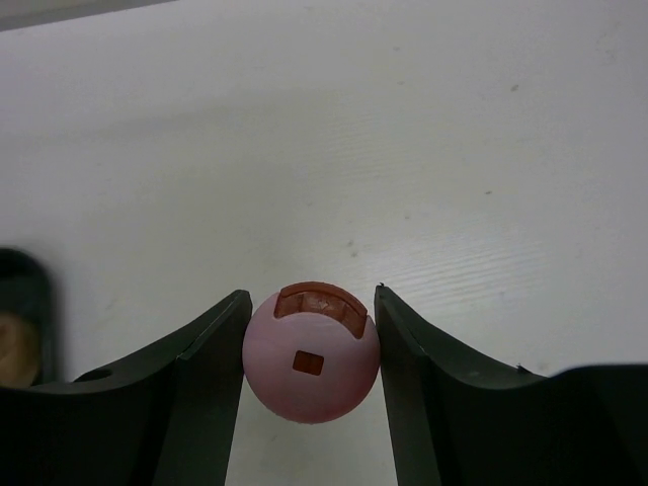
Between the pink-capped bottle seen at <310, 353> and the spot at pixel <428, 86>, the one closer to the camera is the pink-capped bottle seen at <310, 353>.
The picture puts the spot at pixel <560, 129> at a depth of 296 mm.
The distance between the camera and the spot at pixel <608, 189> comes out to 282 mm.
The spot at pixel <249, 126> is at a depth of 307 mm.
